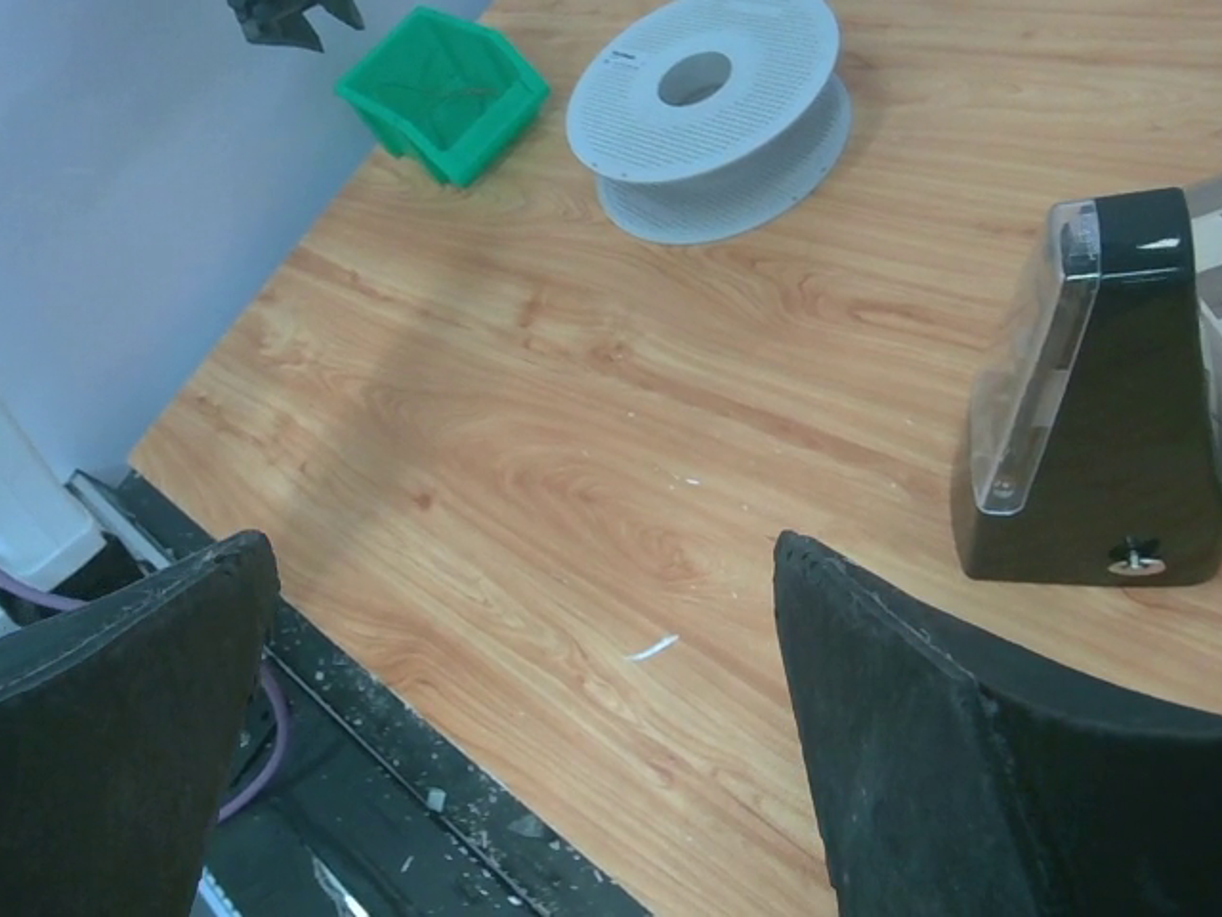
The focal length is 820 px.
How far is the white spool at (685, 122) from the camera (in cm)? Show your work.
Actual size: about 20.2 cm
Edges: (568, 122), (848, 122)
Apparent size = 848 - 568 = 280 px
Depth = focal length * actual size / apparent size = 820 * 20.2 / 280 = 59.2 cm
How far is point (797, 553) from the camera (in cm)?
13.2
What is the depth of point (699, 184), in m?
0.546
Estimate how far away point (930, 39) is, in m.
0.593
